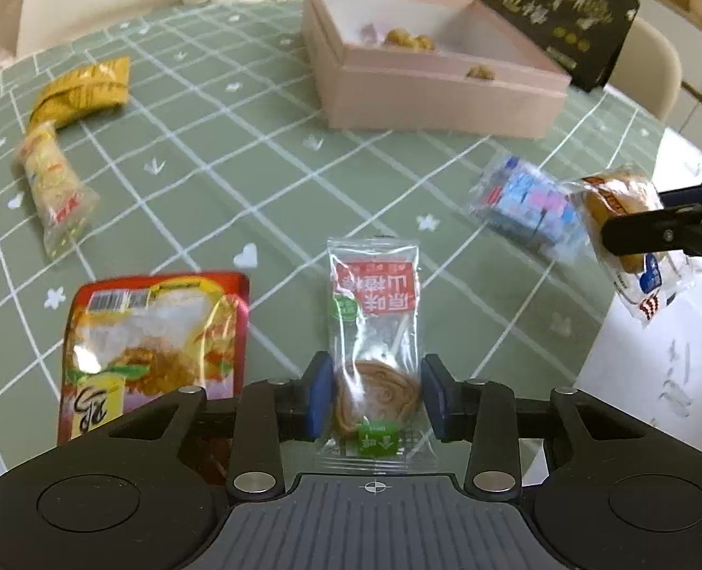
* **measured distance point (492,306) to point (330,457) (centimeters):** 12
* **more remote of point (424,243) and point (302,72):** point (302,72)
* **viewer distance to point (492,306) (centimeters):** 21
